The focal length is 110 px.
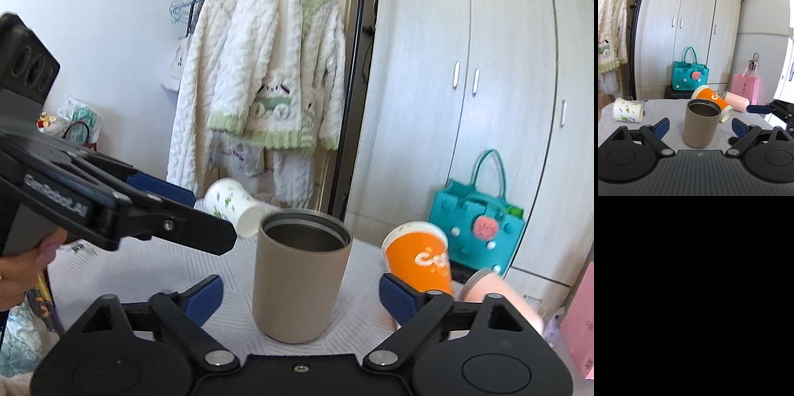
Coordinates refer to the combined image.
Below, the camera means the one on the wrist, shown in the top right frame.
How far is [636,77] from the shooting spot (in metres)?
0.88

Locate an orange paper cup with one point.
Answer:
(720, 101)

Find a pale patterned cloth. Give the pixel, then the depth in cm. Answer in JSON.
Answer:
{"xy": [671, 108], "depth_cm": 39.3}

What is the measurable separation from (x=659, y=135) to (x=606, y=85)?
979mm

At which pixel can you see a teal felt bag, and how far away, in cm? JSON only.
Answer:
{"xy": [689, 76], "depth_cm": 88.1}

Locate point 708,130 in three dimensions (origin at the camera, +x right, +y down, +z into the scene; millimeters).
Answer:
(26, 66, 226)

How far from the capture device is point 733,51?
1183mm

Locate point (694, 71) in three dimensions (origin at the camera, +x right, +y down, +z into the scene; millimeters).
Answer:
(-12, -204, 861)

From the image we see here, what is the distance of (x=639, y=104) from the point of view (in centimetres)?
29.4

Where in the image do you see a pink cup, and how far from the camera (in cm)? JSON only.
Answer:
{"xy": [737, 102], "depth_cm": 42.4}

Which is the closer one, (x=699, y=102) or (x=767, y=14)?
(x=699, y=102)

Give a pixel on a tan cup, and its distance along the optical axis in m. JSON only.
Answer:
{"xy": [700, 125], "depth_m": 0.217}

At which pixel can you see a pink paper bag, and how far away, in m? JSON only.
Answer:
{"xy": [745, 87], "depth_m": 0.995}

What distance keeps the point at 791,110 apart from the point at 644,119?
14.82 inches

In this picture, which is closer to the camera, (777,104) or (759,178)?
(759,178)

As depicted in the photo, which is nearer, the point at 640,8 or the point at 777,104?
the point at 777,104

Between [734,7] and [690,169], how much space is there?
1430 mm

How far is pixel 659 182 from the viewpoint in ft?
0.12

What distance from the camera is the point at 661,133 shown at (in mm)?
119

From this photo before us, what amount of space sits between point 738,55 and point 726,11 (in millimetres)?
534

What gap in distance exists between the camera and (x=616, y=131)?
78mm

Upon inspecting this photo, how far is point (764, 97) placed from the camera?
869mm

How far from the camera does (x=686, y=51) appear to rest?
93.4 centimetres
